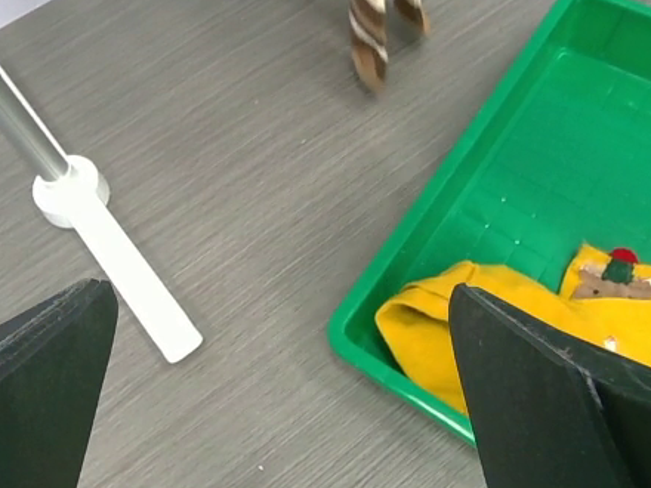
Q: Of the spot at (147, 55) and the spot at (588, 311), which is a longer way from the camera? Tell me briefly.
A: The spot at (147, 55).
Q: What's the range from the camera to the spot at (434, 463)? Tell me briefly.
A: 39 cm.
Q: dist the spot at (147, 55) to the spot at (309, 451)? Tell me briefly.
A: Estimated: 40 cm.
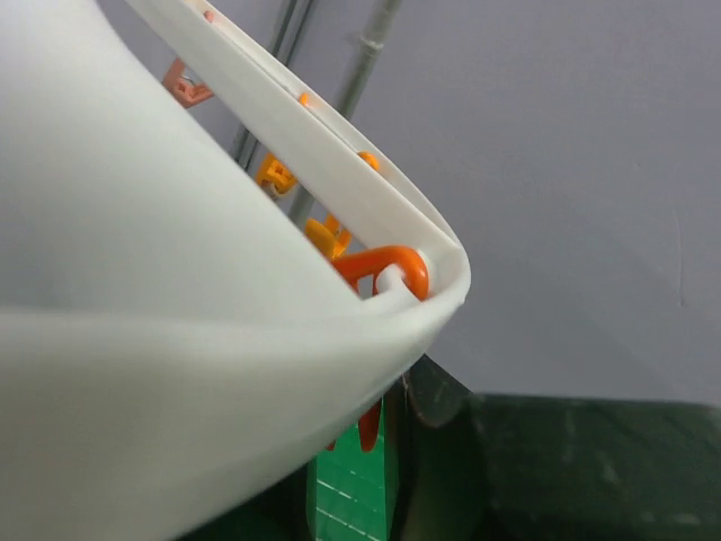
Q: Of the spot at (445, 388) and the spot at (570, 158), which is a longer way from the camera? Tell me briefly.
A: The spot at (570, 158).
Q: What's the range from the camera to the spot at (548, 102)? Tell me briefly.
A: 48 cm.
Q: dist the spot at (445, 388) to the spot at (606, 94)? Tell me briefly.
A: Estimated: 48 cm.
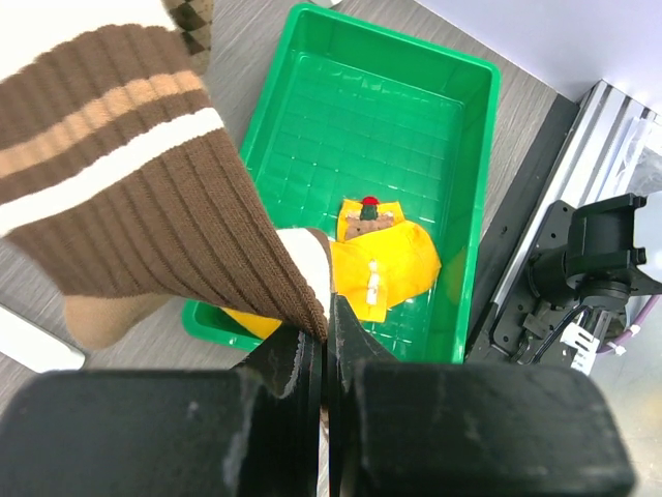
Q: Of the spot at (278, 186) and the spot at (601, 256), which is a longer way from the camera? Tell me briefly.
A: The spot at (278, 186).
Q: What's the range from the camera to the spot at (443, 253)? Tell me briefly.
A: 44 cm.
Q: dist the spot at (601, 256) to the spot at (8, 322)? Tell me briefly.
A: Estimated: 51 cm.
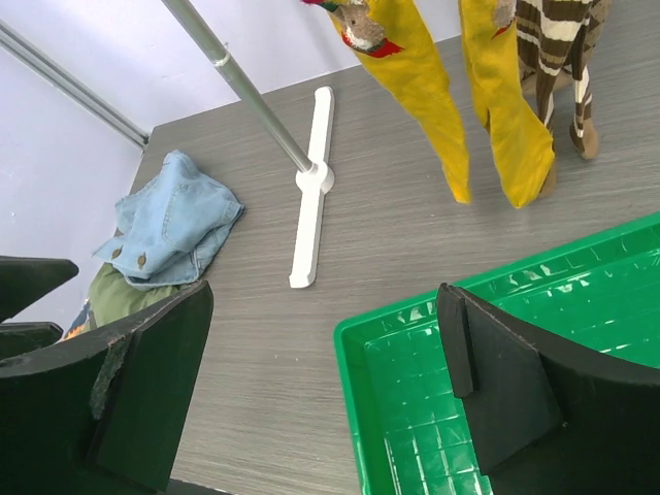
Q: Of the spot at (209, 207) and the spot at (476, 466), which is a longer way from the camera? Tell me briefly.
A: The spot at (209, 207).
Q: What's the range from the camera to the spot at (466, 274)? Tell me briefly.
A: 49 cm.
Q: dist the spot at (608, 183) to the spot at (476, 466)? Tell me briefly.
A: Estimated: 35 cm.
